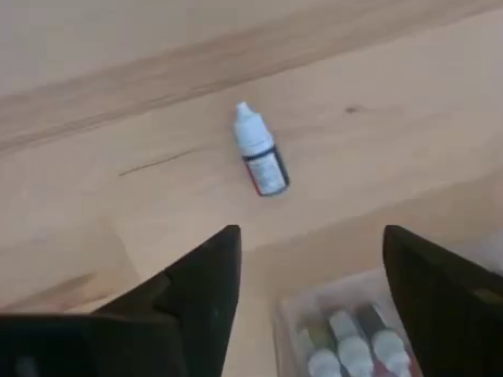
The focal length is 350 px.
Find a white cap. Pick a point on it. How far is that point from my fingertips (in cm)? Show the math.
Where the fingertips would meet: pixel (305, 245), depth ~ 10.9 cm
White cap: pixel (254, 137), depth ~ 17.0 cm
Ahead = object depth - fingertip depth = 17.0 - 10.9 = 6.1 cm
Right of the fingertips ~ -1.9 cm
Down from the fingertips ~ -4.2 cm
Distance = sqrt(ahead**2 + right**2 + down**2) = sqrt(6.1**2 + (-1.9)**2 + (-4.2)**2) = 7.6 cm
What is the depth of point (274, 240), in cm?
21.2
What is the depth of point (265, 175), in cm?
17.6
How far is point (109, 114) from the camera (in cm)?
17.1
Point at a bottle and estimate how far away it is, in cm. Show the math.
Position in the image: (262, 158)
Edge pixels: (239, 103), (276, 193)
Size in the image = sqrt((276 - 239)**2 + (193 - 103)**2) = 97 px
Actual size ~ 4.9 cm
Distance from the camera = focal length * actual size / size in the image = 350 * 4.9 / 97 = 17.7 cm
